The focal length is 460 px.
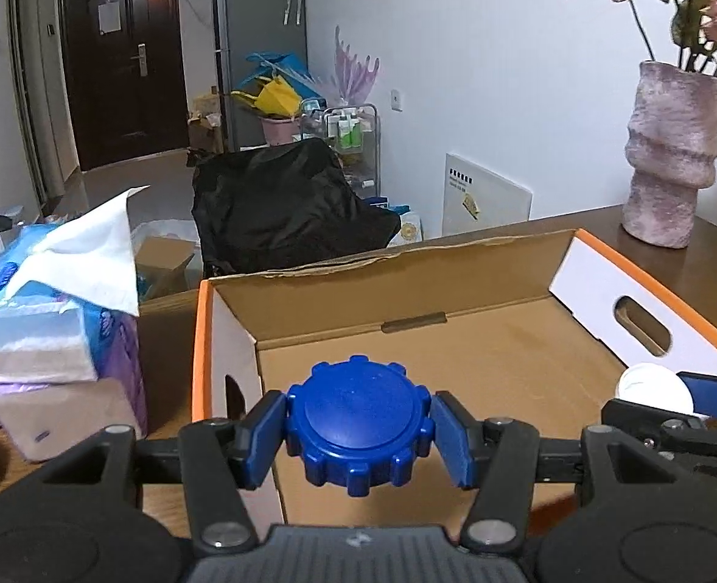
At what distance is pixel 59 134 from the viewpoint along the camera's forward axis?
3245mm

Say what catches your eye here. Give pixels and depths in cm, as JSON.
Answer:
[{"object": "cardboard box", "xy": [484, 357], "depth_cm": 34.6}]

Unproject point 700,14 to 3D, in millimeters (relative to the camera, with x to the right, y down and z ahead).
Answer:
(366, -296, 314)

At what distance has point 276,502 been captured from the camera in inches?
8.96

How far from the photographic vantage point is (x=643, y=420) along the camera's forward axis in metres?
0.143

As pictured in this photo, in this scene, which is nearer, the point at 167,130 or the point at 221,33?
the point at 221,33

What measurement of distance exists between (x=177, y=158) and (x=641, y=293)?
13.539 ft

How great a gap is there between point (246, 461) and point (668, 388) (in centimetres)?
18.1

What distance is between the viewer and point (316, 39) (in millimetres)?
2371

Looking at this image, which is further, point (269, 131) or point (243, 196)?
point (269, 131)

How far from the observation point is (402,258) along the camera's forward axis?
354mm

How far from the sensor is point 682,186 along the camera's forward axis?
462mm

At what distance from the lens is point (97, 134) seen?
366.8 cm

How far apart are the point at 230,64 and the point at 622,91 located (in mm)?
2307

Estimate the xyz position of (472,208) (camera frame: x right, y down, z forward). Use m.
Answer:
(0.359, -0.264, 1.397)

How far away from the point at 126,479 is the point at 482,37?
4.531ft

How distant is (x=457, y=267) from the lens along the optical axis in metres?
0.371

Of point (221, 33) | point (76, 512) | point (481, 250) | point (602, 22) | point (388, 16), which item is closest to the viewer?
point (76, 512)
